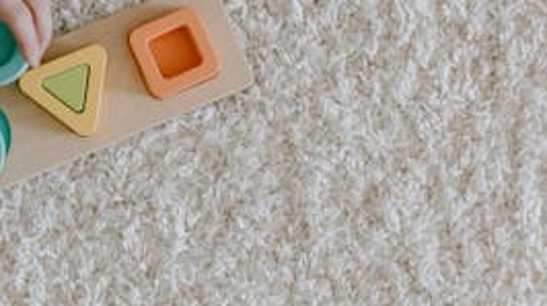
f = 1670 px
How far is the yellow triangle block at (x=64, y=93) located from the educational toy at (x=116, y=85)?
0.04 m
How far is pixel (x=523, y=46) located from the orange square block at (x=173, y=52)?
0.27 m
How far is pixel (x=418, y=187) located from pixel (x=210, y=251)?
0.16 m
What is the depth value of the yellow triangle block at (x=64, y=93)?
1.23 m
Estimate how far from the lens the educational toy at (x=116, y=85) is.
1.25 m
